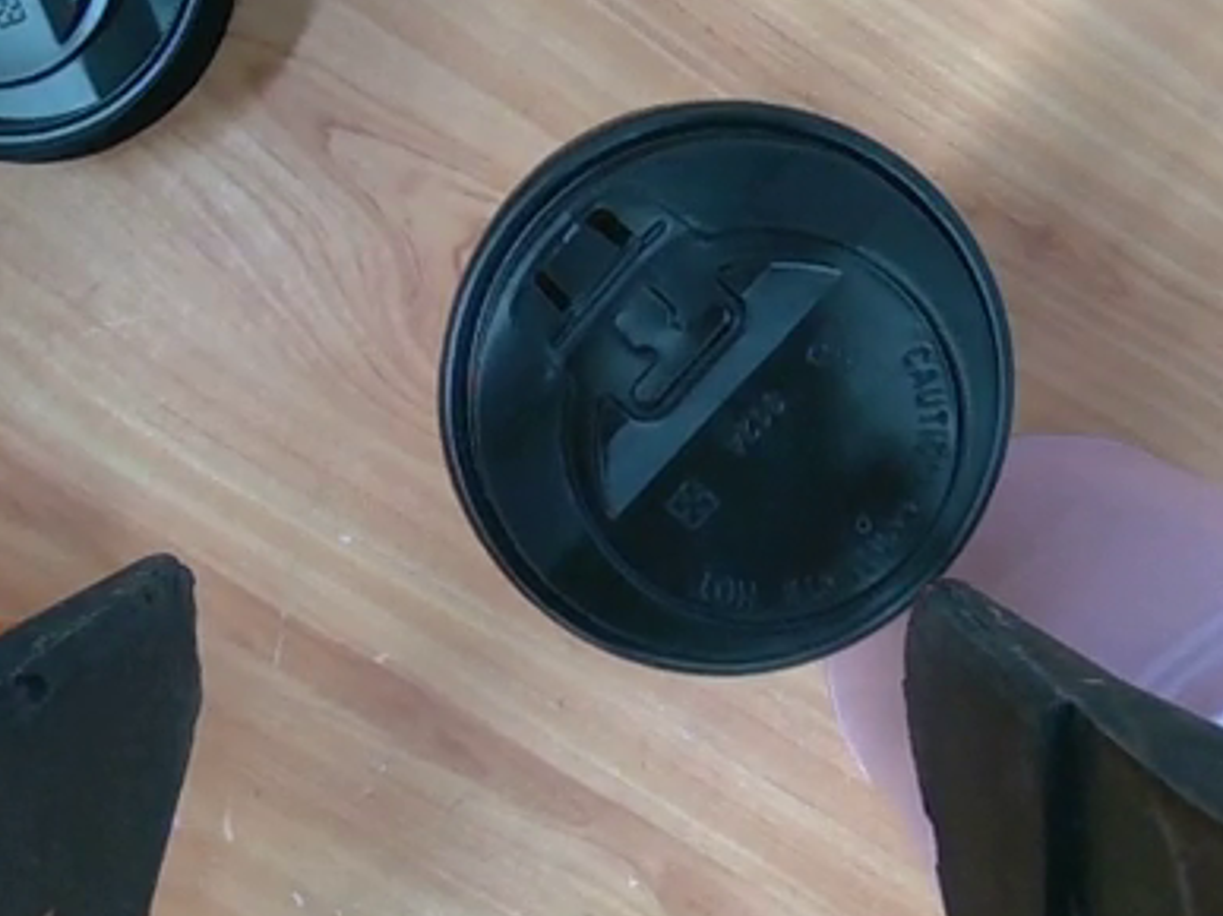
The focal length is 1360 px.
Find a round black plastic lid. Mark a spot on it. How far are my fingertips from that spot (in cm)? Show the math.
Where the fingertips would meet: pixel (548, 590), depth ≈ 14.9 cm
Round black plastic lid: pixel (731, 371), depth ≈ 20.1 cm
Forward = object depth - fingertip depth = 20.1 - 14.9 = 5.2 cm
Right of the fingertips ≈ 2.5 cm
Down from the fingertips ≈ -2.6 cm
Total distance = √(forward² + right² + down²) = √(5.2² + 2.5² + (-2.6)²) = 6.3 cm
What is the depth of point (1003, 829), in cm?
11.0
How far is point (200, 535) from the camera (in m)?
0.322
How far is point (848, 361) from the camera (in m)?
0.200
